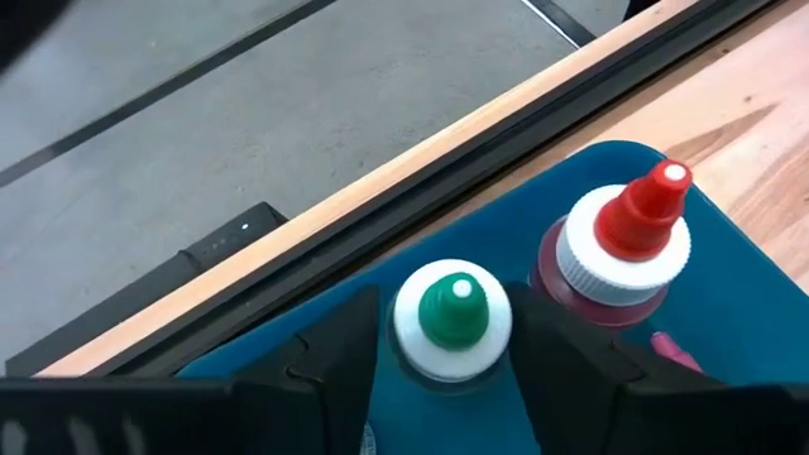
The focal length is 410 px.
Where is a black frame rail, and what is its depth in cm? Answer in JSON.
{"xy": [344, 247], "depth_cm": 18.9}
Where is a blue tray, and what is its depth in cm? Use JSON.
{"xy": [731, 314], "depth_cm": 13.5}
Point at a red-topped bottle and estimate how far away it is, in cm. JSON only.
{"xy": [616, 247], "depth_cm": 8.8}
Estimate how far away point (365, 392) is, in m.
0.088
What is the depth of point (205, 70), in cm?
154.3
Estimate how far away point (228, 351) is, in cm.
12.4
